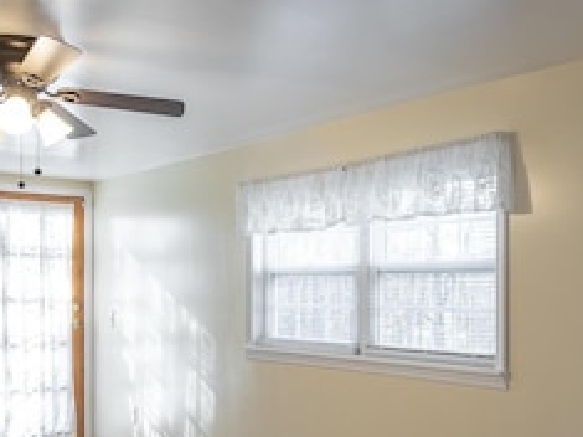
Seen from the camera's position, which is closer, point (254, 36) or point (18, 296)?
point (254, 36)

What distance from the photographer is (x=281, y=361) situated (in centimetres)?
451

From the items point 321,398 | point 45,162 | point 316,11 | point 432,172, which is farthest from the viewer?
point 45,162

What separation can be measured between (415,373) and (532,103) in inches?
52.8

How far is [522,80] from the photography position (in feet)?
10.5

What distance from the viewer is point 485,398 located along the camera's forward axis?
3.26 m

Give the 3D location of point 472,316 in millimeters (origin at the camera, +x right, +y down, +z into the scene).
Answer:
(800, 432, 3413)

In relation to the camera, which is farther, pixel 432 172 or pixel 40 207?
pixel 40 207

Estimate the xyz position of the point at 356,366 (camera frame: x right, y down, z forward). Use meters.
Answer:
(0.33, 0.75, 3.98)

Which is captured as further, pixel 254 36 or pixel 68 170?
pixel 68 170

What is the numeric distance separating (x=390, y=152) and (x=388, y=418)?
4.21 feet

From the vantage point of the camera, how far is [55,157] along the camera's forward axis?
569 cm

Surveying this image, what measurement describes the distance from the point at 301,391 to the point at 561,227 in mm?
1910

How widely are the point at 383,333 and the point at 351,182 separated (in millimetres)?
771

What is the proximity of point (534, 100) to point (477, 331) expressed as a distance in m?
1.01

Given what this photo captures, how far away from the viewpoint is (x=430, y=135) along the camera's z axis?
364cm

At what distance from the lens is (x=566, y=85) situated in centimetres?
302

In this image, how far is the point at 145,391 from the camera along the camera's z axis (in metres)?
5.94

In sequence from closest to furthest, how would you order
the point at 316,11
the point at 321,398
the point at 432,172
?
the point at 316,11 → the point at 432,172 → the point at 321,398

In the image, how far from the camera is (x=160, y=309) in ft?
19.0

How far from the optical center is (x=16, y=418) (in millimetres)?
6425

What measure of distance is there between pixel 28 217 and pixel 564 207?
4.74 metres

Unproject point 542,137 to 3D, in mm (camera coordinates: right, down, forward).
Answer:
(1001, -320, 3102)
